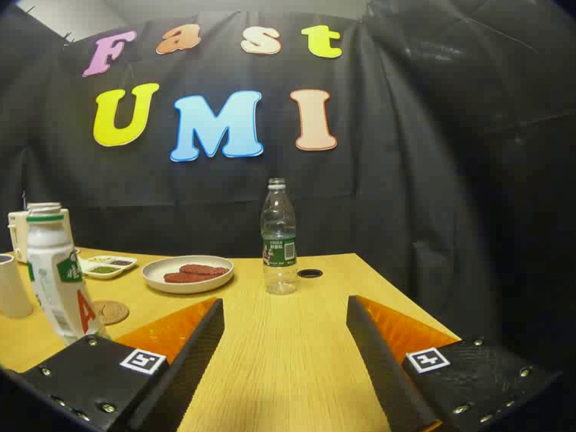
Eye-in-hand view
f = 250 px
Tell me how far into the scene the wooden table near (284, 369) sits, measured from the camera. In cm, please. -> 20.7 centimeters.
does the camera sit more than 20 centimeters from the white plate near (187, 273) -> Yes.
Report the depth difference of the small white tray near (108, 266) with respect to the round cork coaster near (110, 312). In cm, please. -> 19.0 centimeters.
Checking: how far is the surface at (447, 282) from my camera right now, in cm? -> 69.7 centimeters.
